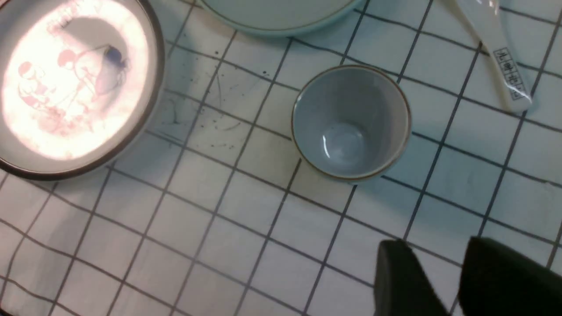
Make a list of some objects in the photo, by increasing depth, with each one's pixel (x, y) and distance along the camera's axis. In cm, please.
1. white ceramic spoon: [483, 15], 31.2 cm
2. gray ceramic cup: [351, 123], 31.5 cm
3. white plate: [80, 80], 35.3 cm

